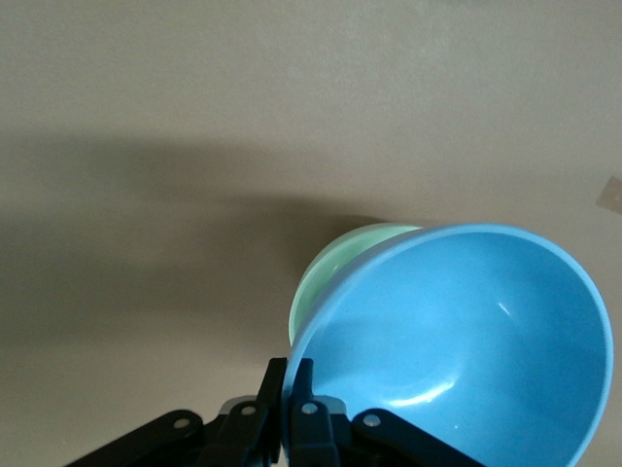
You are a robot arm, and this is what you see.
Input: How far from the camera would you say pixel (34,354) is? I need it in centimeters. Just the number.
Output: 28.4
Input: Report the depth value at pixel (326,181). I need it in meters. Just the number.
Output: 0.267
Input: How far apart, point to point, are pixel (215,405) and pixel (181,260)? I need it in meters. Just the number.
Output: 0.136
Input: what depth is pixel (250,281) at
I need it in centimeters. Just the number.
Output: 28.5
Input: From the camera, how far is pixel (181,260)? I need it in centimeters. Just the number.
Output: 27.3
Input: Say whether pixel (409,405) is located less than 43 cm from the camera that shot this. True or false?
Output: true
